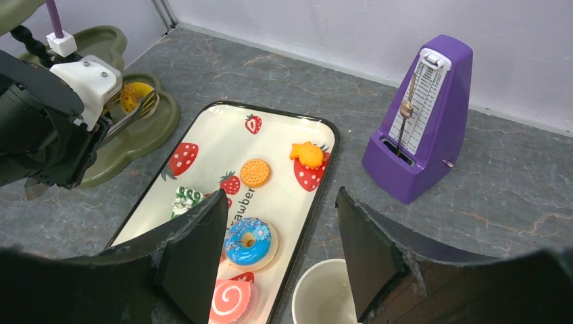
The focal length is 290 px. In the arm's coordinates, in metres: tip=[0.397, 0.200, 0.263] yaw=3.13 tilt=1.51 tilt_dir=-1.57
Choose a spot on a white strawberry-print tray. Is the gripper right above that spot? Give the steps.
White strawberry-print tray: pixel (239, 131)
Going straight down, the gripper lands at: (307, 273)
Gap right in the image ≈ -0.116 m
Gap up in the image ≈ 0.268 m
Image right, in the arm's axes = (cos(yaw), sin(yaw)) = (cos(3.13), sin(3.13)) = (-1.000, 0.012)
Image up, in the arm's axes = (-sin(yaw), cos(yaw)) = (-0.012, -1.000)
Move = gap right × image right + gap up × image up = -0.116 × (-1.000, 0.012) + 0.268 × (-0.012, -1.000) = (0.113, -0.269) m
Goal = tip + move = (0.397, 0.200) + (0.113, -0.269) = (0.510, -0.069) m
Distance to move = √(0.113² + (-0.269)²) = 0.292 m
Lined up (within 0.02 m)? 0.292 ≥ 0.02, so no
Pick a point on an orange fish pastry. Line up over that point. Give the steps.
Orange fish pastry: pixel (307, 152)
Going straight down, the gripper lands at: (307, 273)
Gap right in the image ≈ 0.001 m
Gap up in the image ≈ 0.198 m
Image right, in the arm's axes = (cos(yaw), sin(yaw)) = (cos(3.13), sin(3.13)) = (-1.000, 0.012)
Image up, in the arm's axes = (-sin(yaw), cos(yaw)) = (-0.012, -1.000)
Move = gap right × image right + gap up × image up = 0.001 × (-1.000, 0.012) + 0.198 × (-0.012, -1.000) = (-0.003, -0.198) m
Goal = tip + move = (0.397, 0.200) + (-0.003, -0.198) = (0.394, 0.002) m
Distance to move = √((-0.003)² + (-0.198)²) = 0.198 m
Lined up before the move (within 0.02 m)? 0.198 ≥ 0.02, so no
